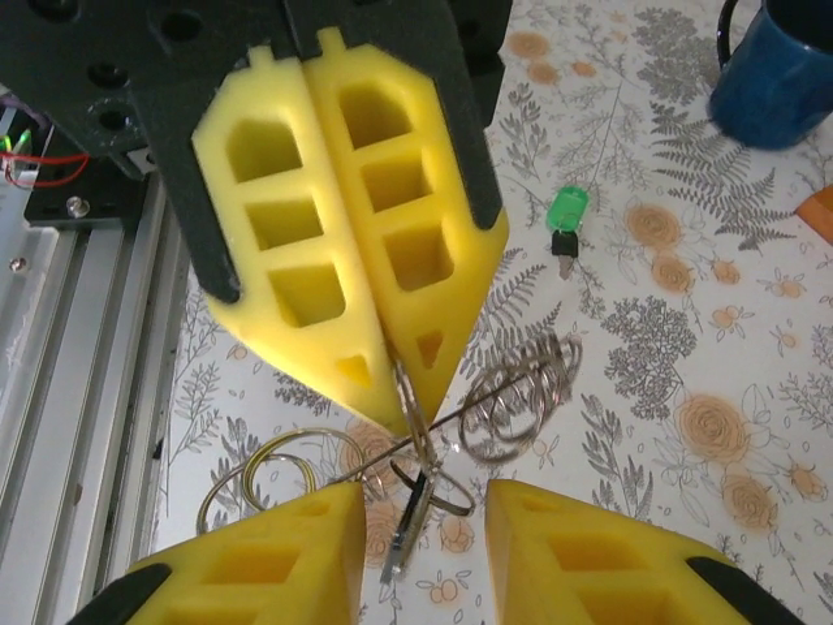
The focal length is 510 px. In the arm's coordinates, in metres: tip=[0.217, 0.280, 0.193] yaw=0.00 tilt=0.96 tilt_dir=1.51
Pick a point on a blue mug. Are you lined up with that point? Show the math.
Blue mug: pixel (771, 100)
Where the gripper would land if lowered straight down: (394, 566)
Gap right in the picture ≈ 0.275 m
Gap up in the picture ≈ 0.300 m
Picture right, in the arm's axes = (cos(yaw), sin(yaw)) = (cos(0.00), sin(0.00)) = (1.000, 0.000)
Picture up, in the arm's axes = (-sin(yaw), cos(yaw)) = (0.000, 1.000)
Move = gap right × picture right + gap up × picture up = 0.275 × (1.000, 0.000) + 0.300 × (0.000, 1.000) = (0.275, 0.300) m
New position = tip + move = (0.217, 0.280) + (0.275, 0.300) = (0.492, 0.580) m
Length of the move = √(0.275² + 0.300²) = 0.407 m
Lined up (within 0.02 m)? 0.407 ≥ 0.02, so no
